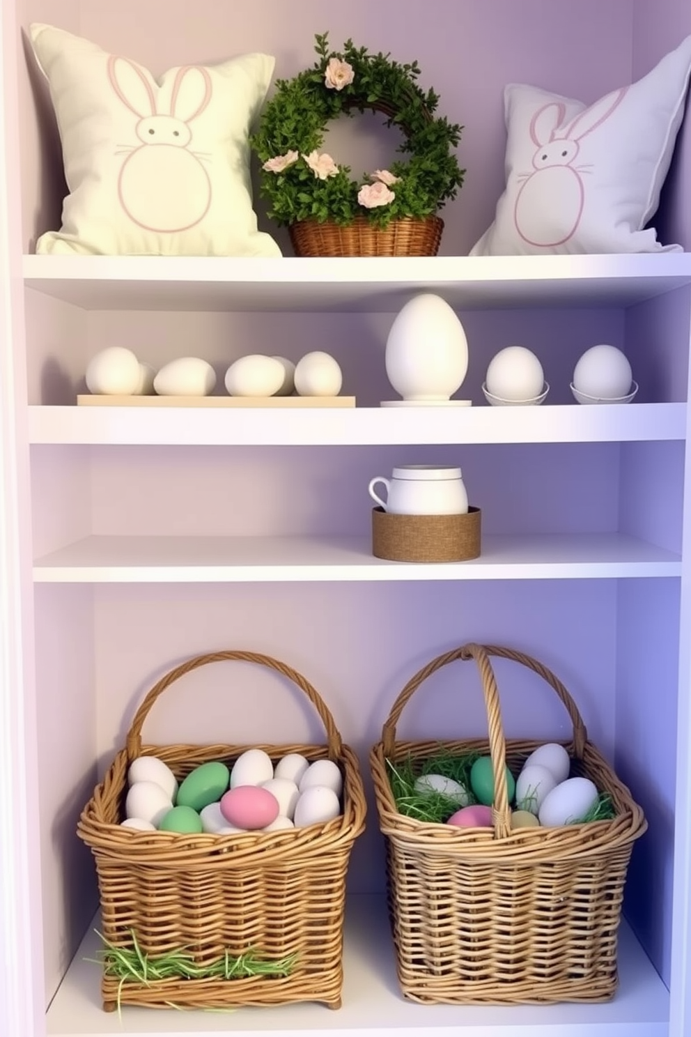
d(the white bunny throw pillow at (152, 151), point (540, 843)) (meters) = 0.82
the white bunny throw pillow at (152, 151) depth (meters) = 1.56
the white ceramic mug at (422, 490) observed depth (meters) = 1.58
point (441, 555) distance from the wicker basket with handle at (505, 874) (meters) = 0.33
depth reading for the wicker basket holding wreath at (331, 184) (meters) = 1.56
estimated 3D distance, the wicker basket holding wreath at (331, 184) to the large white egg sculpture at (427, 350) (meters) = 0.20
